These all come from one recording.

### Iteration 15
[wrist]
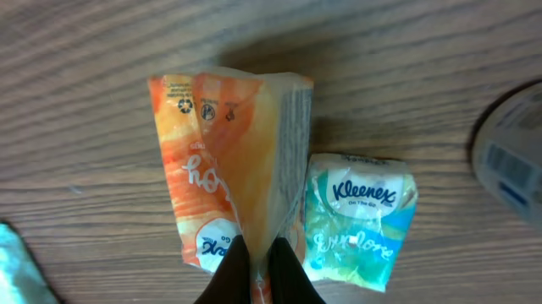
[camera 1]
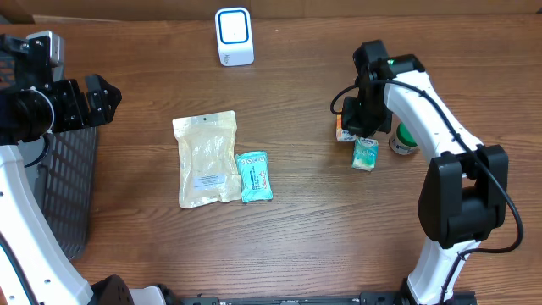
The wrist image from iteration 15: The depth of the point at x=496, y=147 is 12.5 cm.
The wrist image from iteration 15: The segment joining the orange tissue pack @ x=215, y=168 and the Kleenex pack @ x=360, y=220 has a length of 8.5 cm.

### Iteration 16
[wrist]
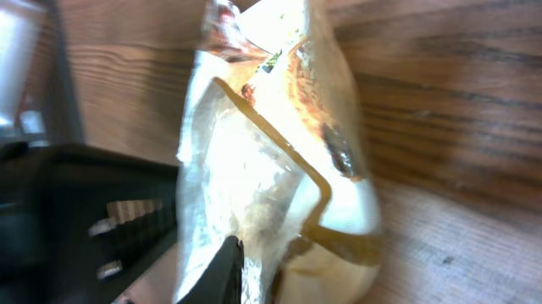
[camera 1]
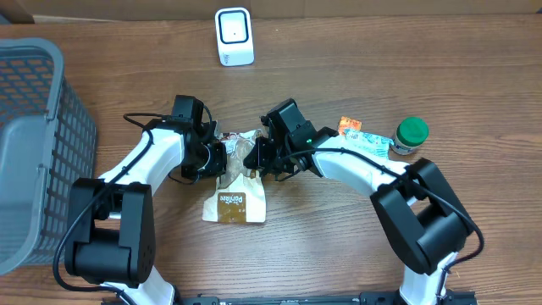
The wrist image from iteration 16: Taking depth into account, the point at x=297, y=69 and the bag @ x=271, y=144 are 3.4 cm apart.
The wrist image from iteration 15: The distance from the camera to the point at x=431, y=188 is 15.9 cm.
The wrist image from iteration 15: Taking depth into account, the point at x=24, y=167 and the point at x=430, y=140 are 25.2 cm apart.
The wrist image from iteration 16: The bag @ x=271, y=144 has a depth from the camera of 11.9 cm.
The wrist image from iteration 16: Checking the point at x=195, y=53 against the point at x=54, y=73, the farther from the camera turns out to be the point at x=54, y=73.
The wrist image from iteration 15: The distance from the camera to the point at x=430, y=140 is 14.8 cm.
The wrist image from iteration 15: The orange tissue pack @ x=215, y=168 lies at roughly 8.7 cm from the camera.
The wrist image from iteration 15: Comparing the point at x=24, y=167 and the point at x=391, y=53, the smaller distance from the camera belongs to the point at x=391, y=53.
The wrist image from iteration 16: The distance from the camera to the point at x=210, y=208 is 14.4 cm.
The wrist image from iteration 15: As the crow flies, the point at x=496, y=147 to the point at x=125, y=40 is 18.9 cm.
